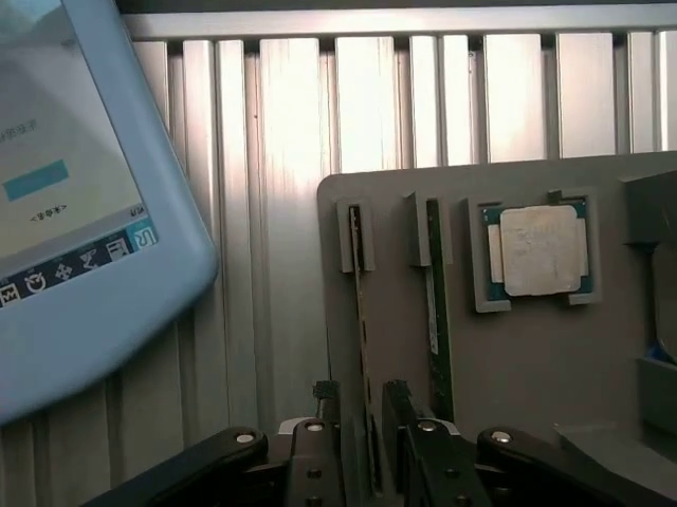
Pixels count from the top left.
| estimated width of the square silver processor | 4 centimetres |
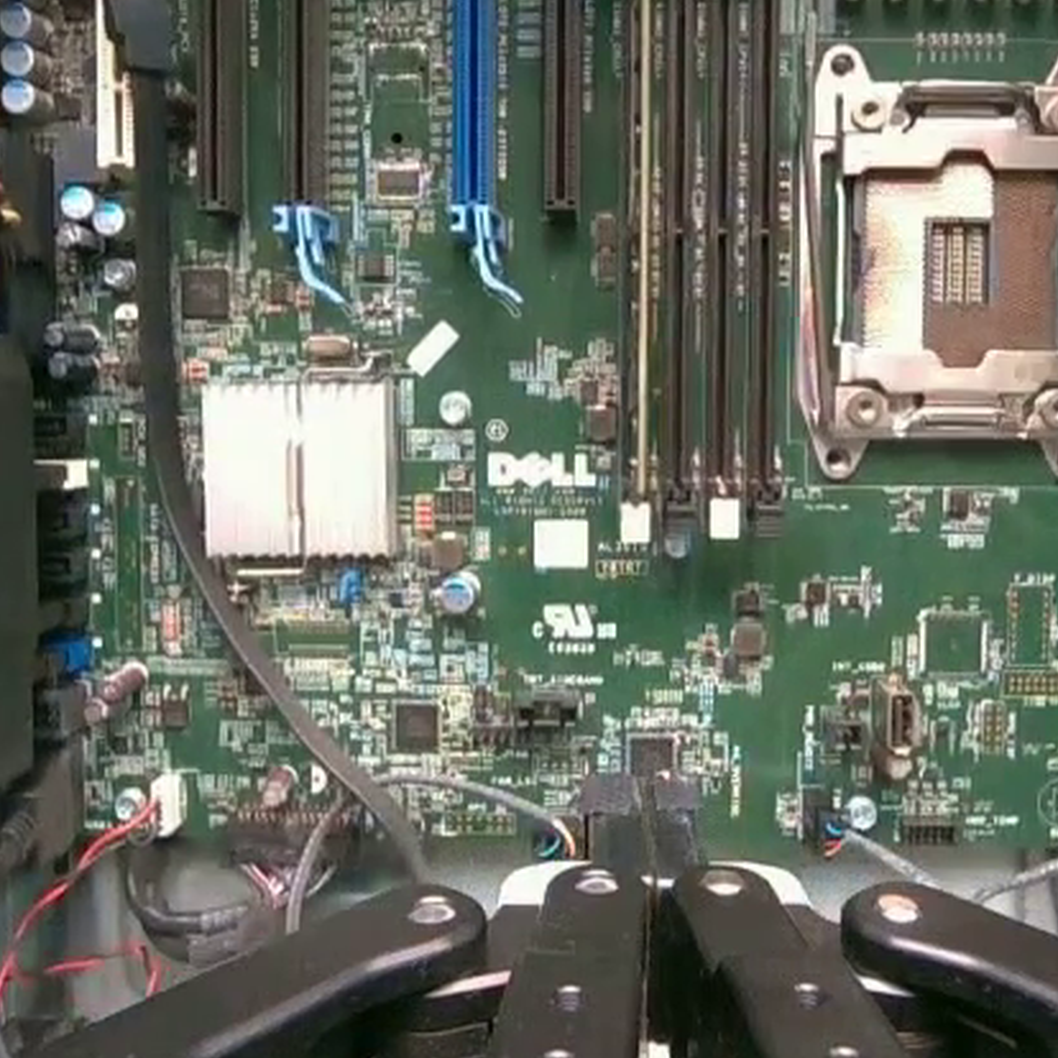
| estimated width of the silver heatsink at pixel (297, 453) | 5 centimetres |
